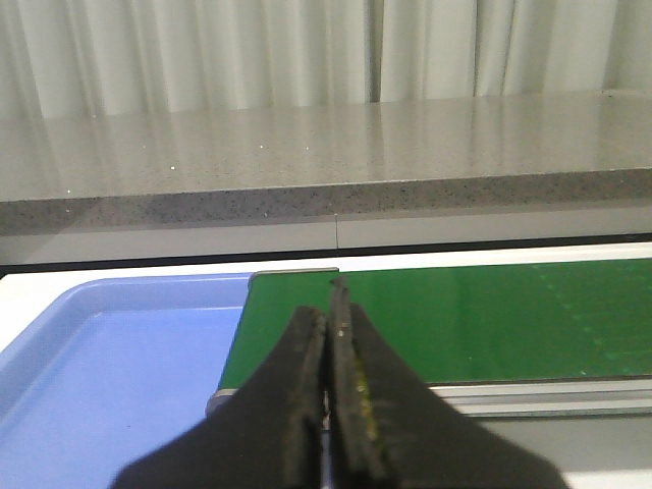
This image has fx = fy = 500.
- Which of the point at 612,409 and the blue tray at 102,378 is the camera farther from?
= blue tray at 102,378
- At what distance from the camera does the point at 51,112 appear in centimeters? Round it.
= 112
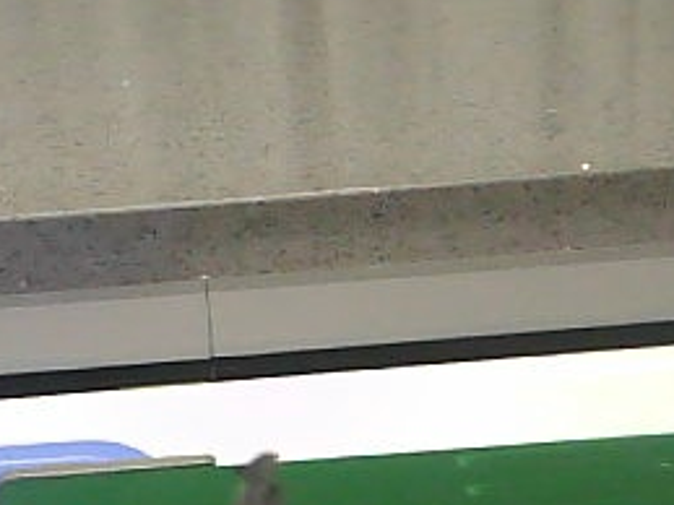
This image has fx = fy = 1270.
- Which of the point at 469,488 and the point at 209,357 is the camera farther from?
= point at 209,357
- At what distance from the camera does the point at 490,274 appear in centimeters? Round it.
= 61
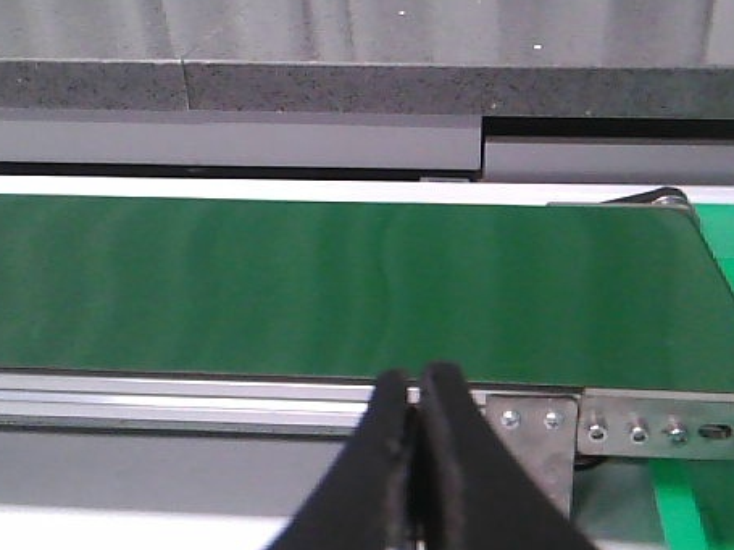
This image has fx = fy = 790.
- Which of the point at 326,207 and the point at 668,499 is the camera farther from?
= point at 326,207
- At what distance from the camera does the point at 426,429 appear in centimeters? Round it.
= 9
